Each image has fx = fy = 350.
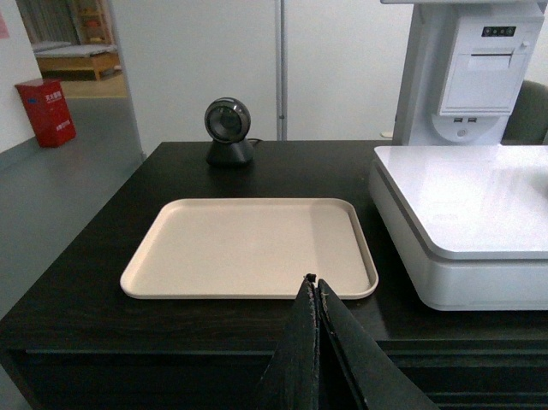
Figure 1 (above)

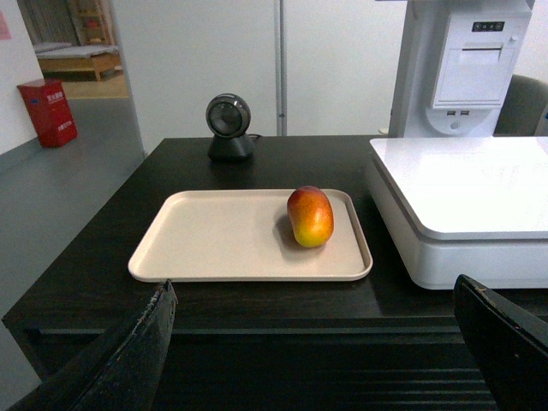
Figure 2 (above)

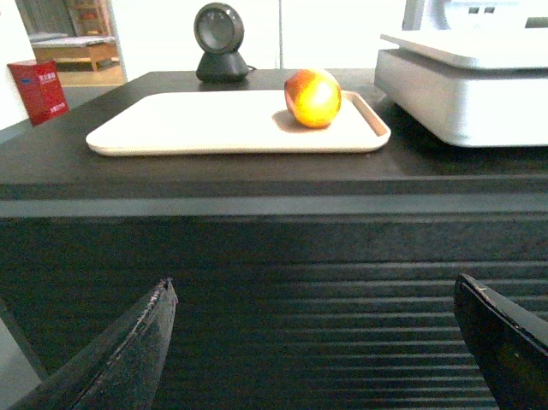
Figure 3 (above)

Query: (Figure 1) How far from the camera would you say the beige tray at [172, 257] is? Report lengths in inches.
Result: 18.1
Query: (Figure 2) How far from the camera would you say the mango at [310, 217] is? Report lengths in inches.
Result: 17.5
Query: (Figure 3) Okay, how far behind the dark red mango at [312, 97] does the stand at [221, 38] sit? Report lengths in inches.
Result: 10.8
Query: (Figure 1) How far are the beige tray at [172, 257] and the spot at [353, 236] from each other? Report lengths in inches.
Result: 9.9
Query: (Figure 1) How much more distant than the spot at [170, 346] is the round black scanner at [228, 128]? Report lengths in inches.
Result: 13.7
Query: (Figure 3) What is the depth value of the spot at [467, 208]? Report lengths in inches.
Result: 11.7
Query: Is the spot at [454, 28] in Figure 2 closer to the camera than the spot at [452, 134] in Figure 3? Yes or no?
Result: no
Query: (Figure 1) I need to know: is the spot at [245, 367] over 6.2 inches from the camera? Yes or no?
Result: yes
